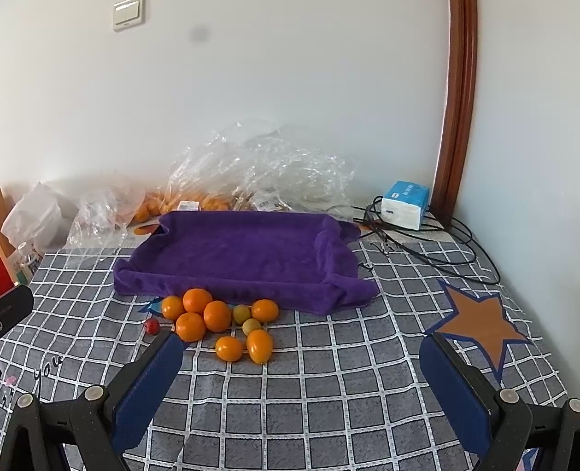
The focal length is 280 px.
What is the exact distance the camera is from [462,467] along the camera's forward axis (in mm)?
171

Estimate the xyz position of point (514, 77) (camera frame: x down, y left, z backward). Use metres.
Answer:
(-0.335, -0.448, -0.373)

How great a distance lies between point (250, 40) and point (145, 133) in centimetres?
33.8

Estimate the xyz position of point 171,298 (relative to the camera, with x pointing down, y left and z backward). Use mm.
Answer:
(85, 165, -362)

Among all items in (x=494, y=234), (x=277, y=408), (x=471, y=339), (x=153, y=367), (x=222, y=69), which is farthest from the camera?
(x=222, y=69)

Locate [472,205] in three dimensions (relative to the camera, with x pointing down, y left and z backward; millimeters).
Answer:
(-80, -446, -591)

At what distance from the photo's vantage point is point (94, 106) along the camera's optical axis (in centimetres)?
56.0

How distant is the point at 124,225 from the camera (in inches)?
19.23

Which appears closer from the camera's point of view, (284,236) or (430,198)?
(284,236)

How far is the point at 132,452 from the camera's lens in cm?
19.4

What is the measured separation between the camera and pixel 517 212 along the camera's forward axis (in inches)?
16.96

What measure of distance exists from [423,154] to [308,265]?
46.1 centimetres

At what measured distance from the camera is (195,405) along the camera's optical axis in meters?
0.256

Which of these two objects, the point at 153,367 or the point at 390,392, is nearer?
the point at 153,367

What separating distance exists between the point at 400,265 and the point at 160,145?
0.607 metres

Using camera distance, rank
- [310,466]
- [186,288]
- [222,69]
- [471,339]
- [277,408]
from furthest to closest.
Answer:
[222,69]
[186,288]
[471,339]
[277,408]
[310,466]

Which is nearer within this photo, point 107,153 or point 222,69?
point 222,69

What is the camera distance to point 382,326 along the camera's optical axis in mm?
346

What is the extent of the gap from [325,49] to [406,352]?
0.617 metres

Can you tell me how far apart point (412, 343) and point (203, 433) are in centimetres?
26.5

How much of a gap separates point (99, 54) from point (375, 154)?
2.524ft

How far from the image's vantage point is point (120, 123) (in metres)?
0.594

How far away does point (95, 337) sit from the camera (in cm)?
31.6
